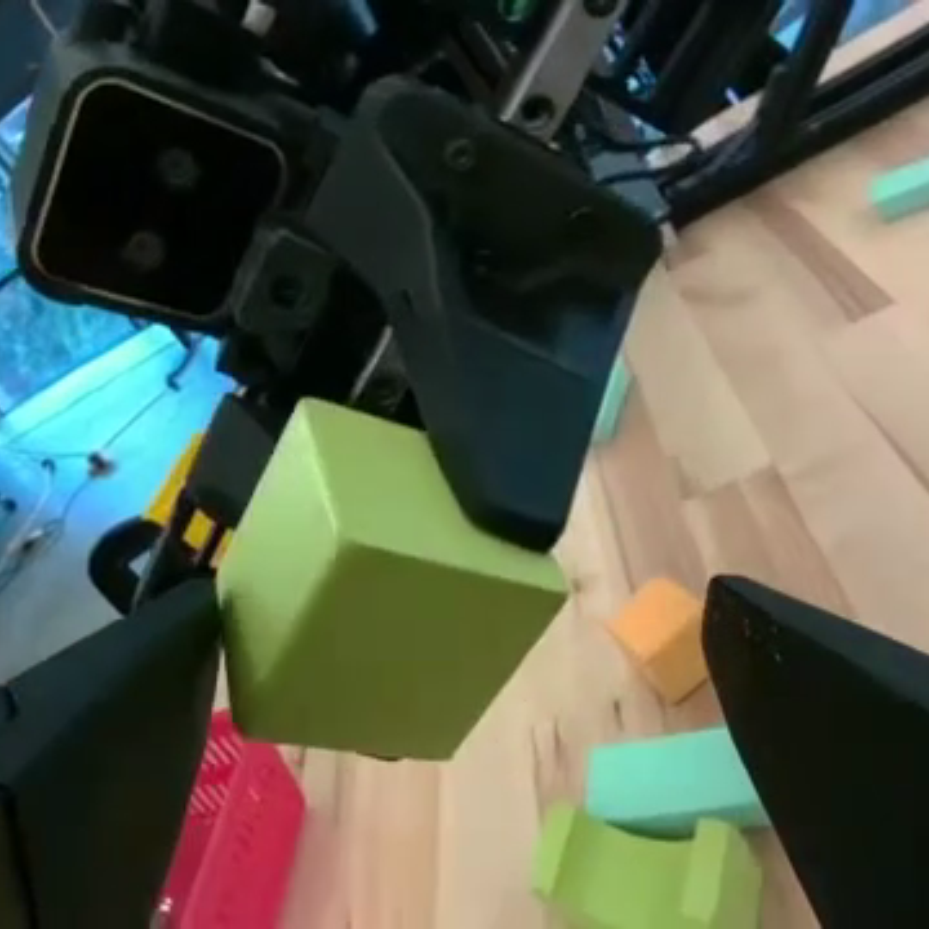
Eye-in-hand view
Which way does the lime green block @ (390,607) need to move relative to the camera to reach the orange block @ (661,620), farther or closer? farther
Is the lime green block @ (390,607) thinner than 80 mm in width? yes
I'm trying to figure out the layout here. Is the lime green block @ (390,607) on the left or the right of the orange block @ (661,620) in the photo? left
